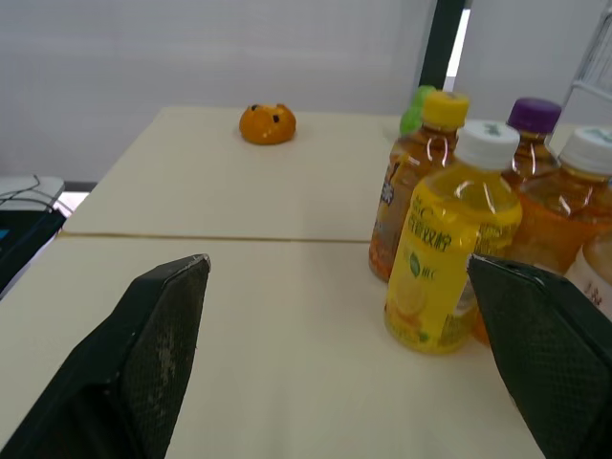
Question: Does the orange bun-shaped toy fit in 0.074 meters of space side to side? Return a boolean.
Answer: true

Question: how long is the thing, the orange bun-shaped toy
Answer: 0.082 meters

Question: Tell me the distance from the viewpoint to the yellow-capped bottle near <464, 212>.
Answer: 0.201 meters

